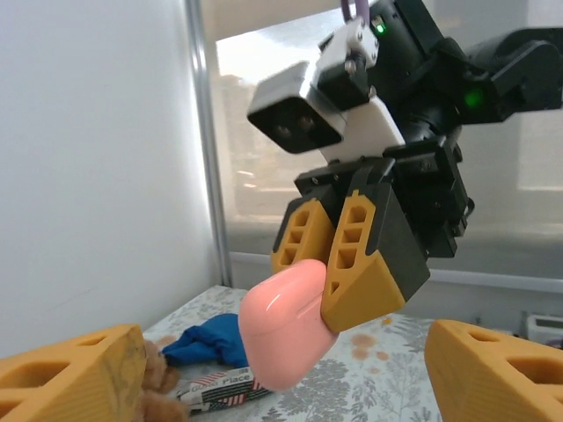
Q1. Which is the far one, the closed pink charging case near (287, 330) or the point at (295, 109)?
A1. The farther one is the point at (295, 109).

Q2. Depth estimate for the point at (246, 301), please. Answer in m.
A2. 0.139 meters.

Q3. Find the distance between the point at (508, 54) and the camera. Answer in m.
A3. It's 0.238 meters away.

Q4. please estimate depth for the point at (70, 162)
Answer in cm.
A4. Approximately 65.0 centimeters.

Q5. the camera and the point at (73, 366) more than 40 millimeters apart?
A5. yes

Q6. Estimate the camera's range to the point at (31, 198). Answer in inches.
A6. Roughly 23.3 inches from the viewpoint.

